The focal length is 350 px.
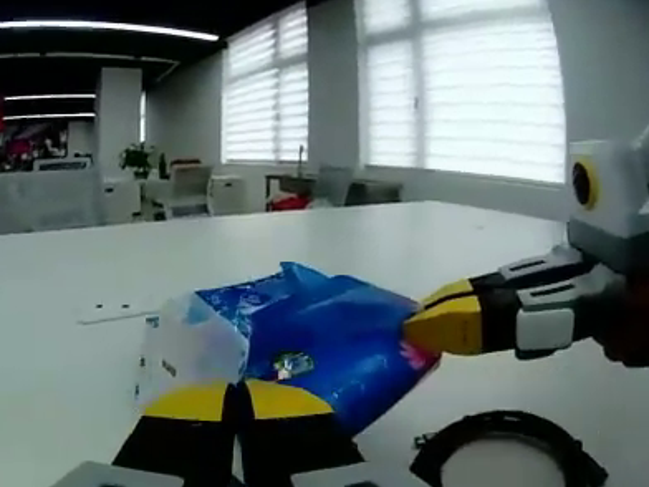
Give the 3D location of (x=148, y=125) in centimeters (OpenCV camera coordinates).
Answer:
(-338.3, -232.7, 594.7)

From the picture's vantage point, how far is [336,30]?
2.899m

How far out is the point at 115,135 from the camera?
4.718 m

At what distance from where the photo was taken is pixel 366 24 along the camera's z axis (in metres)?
2.672

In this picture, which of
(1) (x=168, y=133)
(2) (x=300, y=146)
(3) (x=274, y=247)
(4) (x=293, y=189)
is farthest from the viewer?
(1) (x=168, y=133)

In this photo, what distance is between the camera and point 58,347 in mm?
265

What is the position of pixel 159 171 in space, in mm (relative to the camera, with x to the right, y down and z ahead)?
(-1612, -710, 3137)

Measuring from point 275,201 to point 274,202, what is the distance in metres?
0.022

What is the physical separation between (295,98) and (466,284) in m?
3.668

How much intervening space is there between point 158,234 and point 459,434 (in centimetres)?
78.3

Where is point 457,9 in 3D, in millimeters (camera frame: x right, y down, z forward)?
(1100, -1654, 2040)

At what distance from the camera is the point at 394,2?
7.908ft

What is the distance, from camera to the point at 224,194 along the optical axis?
333.6 cm

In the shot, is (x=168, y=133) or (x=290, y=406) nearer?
(x=290, y=406)

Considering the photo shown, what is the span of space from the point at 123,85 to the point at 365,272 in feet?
19.344

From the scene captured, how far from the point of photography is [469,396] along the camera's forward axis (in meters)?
0.268

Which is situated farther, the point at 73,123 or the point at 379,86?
the point at 73,123

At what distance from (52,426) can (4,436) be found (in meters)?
0.040

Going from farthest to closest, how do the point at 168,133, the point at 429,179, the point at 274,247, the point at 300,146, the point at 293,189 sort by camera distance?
the point at 168,133 > the point at 300,146 > the point at 293,189 > the point at 429,179 > the point at 274,247

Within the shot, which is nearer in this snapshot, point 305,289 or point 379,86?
point 305,289

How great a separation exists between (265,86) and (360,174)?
1.792 meters

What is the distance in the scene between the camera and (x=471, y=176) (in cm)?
227.2

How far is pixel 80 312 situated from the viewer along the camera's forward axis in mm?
345
